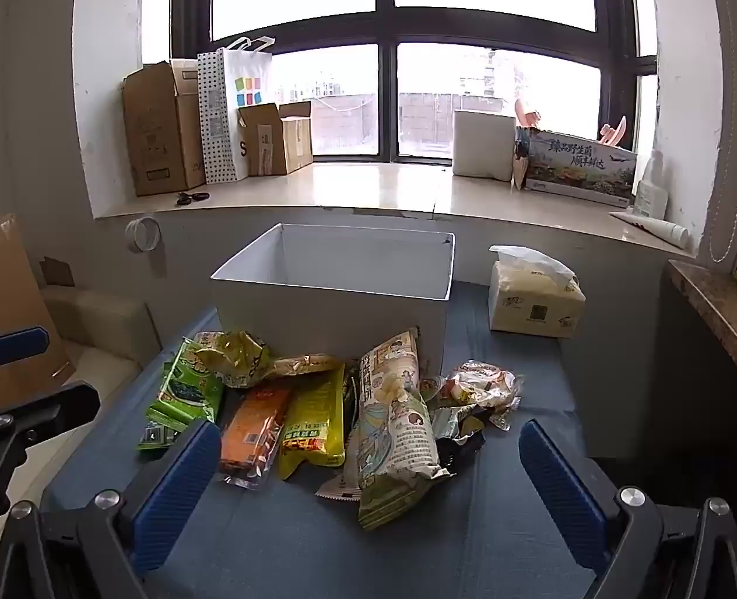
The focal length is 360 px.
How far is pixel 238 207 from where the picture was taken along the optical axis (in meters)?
0.68

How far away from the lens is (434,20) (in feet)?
2.73

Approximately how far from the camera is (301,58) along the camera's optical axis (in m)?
1.00

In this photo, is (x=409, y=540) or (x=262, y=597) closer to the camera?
(x=262, y=597)

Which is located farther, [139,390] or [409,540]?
[139,390]

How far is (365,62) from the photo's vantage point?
0.98 meters

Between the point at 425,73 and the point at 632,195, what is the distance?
71.5 cm

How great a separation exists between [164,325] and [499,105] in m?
1.21

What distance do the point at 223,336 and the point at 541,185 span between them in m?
0.79

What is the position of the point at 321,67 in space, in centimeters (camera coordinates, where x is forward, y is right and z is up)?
(101.4, -15.4, 77.9)

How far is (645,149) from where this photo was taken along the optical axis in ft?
2.33

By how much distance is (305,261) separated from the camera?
60.8 cm

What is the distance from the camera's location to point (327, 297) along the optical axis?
389mm

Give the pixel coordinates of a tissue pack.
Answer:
[537,294]

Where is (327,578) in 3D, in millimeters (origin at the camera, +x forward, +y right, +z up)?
(222, -33, -222)

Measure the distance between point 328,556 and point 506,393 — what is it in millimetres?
257

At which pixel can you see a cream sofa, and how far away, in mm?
(100, 323), 849 mm

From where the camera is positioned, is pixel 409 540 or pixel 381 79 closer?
pixel 409 540

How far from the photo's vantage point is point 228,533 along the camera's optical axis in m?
0.25
